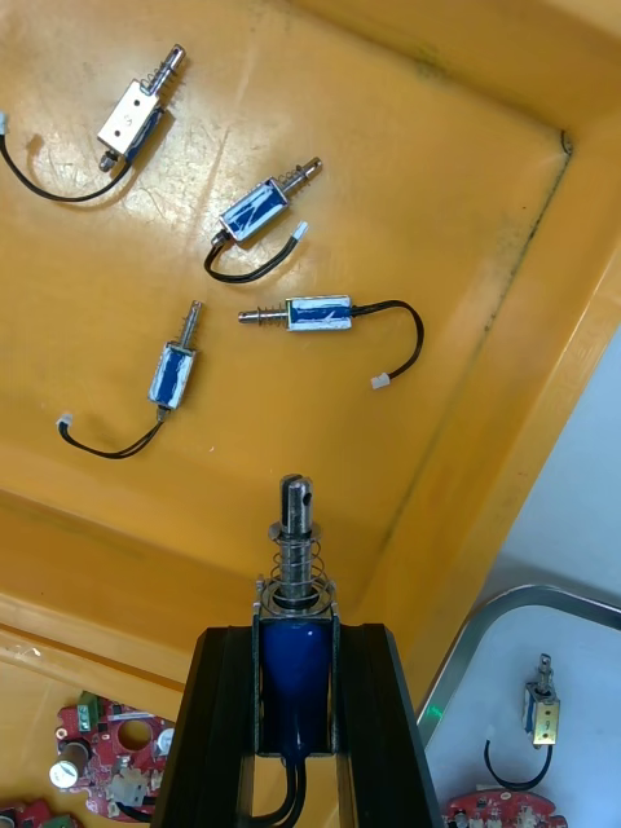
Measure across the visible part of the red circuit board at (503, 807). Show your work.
Actual size ≈ 6.6 cm
Edge pixels: (446, 807), (555, 807)
Apparent size = 555 − 446 = 109 px
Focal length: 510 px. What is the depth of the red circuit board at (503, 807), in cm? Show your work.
Depth = focal length × actual size ÷ apparent size = 510 × 6.6 ÷ 109 = 30.9 cm
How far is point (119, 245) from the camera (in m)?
0.242
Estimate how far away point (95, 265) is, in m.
0.243
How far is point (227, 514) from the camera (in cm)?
27.2
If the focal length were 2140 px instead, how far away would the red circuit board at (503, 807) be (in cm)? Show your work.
Depth = focal length × actual size ÷ apparent size = 2140 × 6.6 ÷ 109 = 129.6 cm
